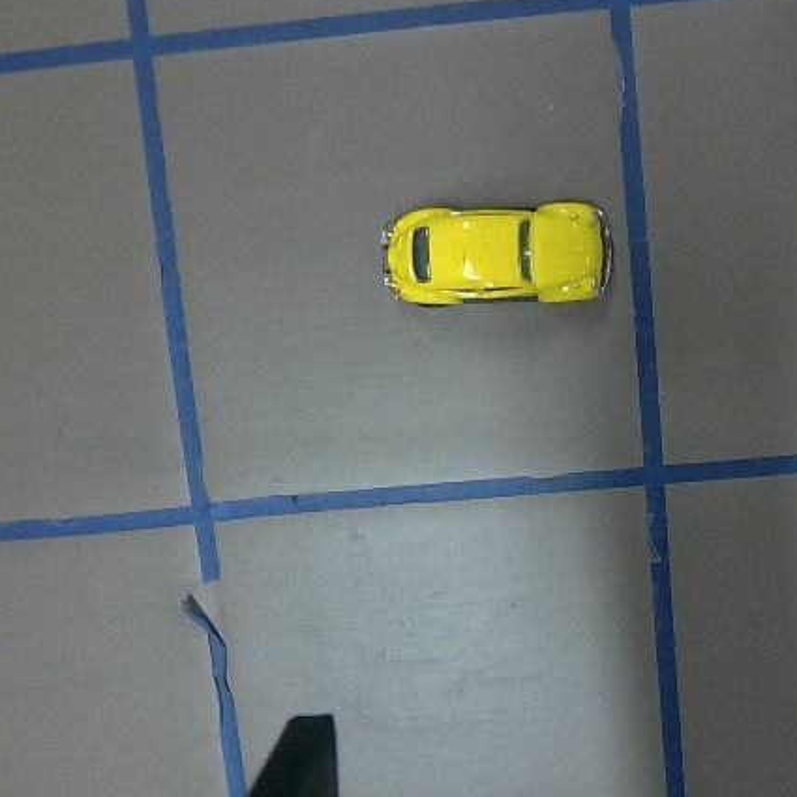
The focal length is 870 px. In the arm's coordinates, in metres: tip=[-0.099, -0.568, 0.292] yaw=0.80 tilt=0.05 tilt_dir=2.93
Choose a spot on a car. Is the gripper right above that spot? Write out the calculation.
Car: at (546, 254)
Going straight down, the gripper lands at: (572, 494)
Gap right in the image ≈ -0.011 m
Gap up in the image ≈ 0.122 m
Image right, in the arm's axes = (cos(yaw), sin(yaw)) = (cos(0.80), sin(0.80)) = (0.697, 0.717)
Image up, in the arm's axes = (-sin(yaw), cos(yaw)) = (-0.717, 0.697)
Move = gap right * image right + gap up * image up = -0.011 * (0.697, 0.717) + 0.122 * (-0.717, 0.697) = (-0.095, 0.077) m
Goal = tip + move = (-0.099, -0.568) + (-0.095, 0.077) = (-0.194, -0.491) m
Distance to move = sqrt((-0.095)^2 + 0.077^2) = 0.122 m
Lined up (within 0.02 m)? 0.122 >= 0.02, so no
